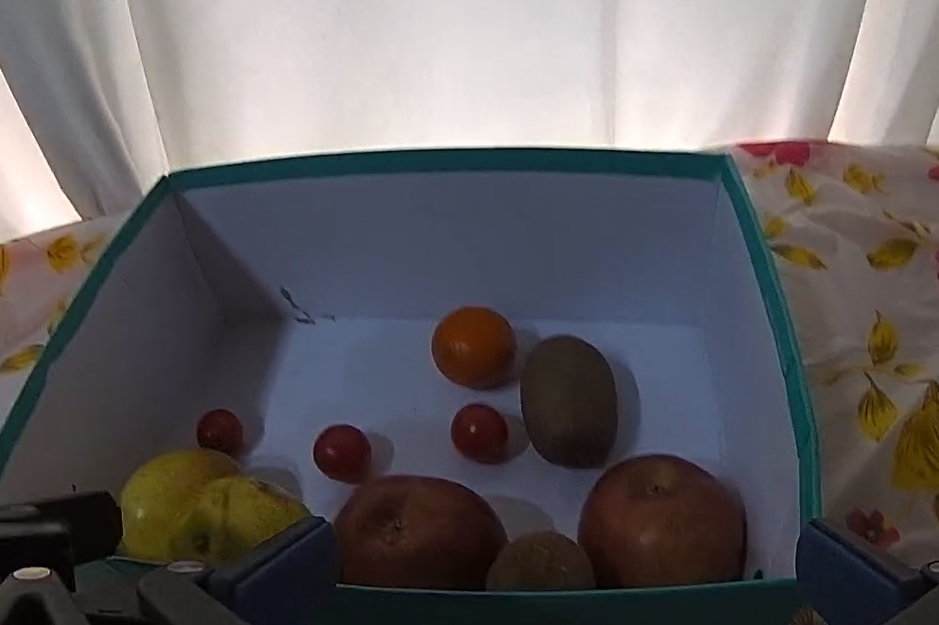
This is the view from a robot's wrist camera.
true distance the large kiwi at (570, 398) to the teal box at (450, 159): 0.124 m.
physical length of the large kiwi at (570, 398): 0.064 m.
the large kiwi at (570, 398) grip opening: 0.044 m.
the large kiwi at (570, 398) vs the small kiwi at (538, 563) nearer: The small kiwi.
